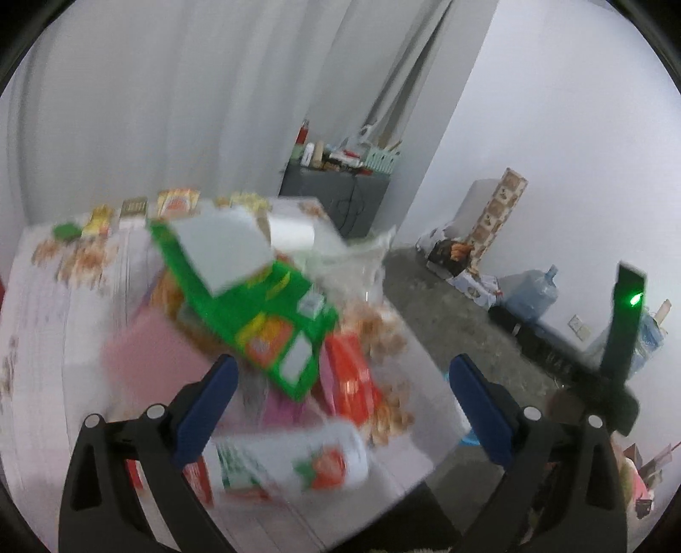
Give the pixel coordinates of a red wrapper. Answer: (x=351, y=374)
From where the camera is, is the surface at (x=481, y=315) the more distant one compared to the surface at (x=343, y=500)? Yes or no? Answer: Yes
